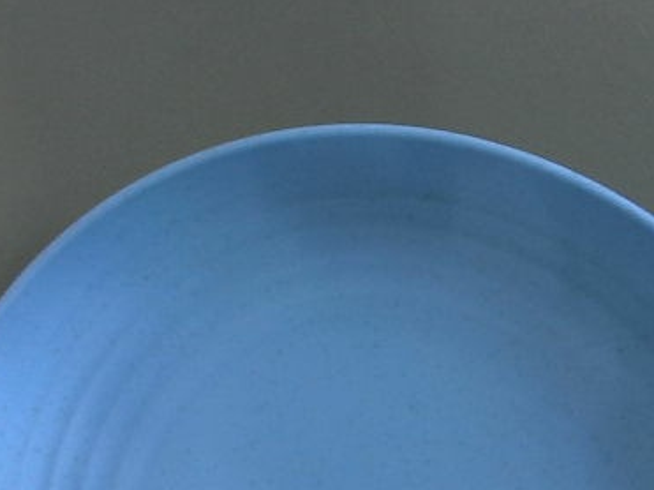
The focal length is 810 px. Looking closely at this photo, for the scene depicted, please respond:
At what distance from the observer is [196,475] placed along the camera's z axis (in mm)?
211

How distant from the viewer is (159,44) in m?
0.22

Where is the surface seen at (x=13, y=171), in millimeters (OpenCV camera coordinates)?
(-87, -20, 232)

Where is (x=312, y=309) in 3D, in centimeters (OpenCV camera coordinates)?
(-0.3, 1.6, 20.5)

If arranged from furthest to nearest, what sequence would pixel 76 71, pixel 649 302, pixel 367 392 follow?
pixel 76 71 → pixel 367 392 → pixel 649 302

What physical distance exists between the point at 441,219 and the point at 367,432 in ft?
0.18

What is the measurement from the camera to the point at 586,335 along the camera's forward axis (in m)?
0.19

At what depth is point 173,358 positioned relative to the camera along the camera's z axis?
20.9 centimetres

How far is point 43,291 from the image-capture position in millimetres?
200

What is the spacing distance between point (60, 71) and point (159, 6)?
0.109ft

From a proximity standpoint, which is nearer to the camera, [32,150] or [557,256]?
[557,256]

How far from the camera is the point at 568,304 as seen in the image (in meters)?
0.19

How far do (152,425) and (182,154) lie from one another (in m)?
0.07

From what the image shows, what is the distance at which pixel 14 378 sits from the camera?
0.668ft

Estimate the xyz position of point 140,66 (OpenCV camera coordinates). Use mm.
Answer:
(-50, -48, 223)

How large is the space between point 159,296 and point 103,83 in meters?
0.06

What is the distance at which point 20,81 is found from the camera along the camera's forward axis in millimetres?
232

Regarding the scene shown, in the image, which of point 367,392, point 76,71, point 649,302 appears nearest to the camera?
point 649,302

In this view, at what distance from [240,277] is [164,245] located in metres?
0.02

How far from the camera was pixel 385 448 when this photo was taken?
202 millimetres

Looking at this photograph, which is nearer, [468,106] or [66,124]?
[468,106]

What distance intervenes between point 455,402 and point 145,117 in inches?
4.39

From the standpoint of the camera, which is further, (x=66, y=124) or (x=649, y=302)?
(x=66, y=124)
